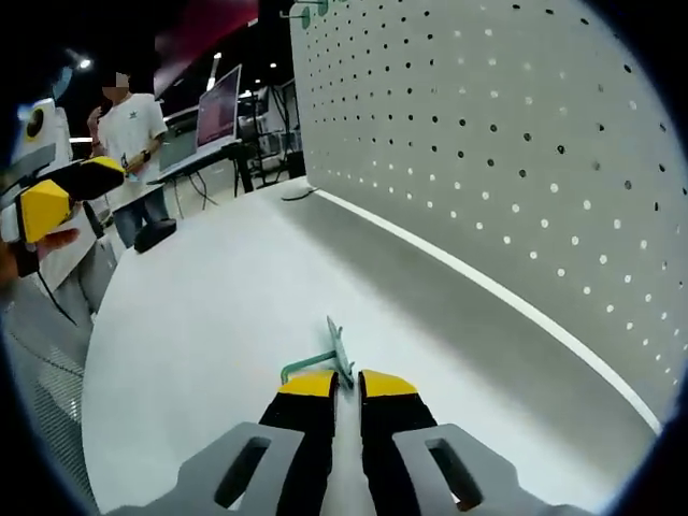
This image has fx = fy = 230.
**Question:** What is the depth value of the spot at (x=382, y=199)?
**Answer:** 243 millimetres

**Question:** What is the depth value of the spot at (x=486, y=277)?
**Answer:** 175 millimetres

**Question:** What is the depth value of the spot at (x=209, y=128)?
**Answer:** 557 millimetres

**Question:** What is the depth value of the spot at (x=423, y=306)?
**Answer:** 160 millimetres

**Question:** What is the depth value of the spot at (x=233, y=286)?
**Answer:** 194 millimetres

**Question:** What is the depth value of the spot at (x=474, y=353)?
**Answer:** 122 millimetres

